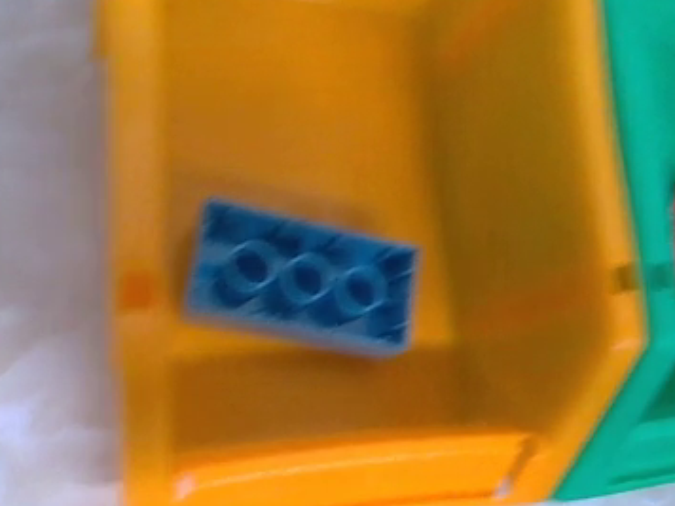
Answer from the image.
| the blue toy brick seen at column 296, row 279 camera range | 210 mm |
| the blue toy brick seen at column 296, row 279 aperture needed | 34 mm |
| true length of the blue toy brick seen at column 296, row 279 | 62 mm |
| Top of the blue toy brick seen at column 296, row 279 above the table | 27 mm |
